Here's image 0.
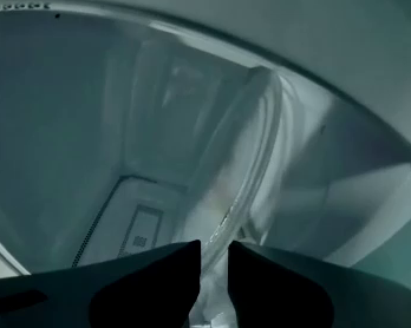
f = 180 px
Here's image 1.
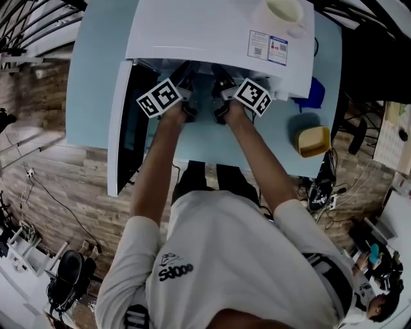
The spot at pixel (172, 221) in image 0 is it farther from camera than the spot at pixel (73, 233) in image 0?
yes
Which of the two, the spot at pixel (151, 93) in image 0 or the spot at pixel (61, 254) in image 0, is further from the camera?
spot at pixel (151, 93) in image 0
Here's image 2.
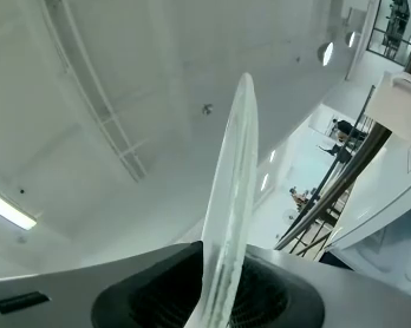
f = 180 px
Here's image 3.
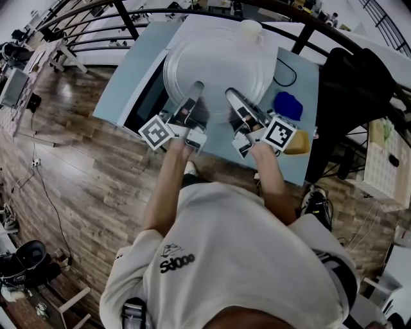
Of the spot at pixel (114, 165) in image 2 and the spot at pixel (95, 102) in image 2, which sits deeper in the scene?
spot at pixel (114, 165) in image 2
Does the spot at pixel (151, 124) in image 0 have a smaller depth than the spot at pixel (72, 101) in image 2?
yes
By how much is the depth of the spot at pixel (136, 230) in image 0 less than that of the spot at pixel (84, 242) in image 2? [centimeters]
240.6
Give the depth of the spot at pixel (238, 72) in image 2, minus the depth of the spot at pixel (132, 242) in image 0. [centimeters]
291.7
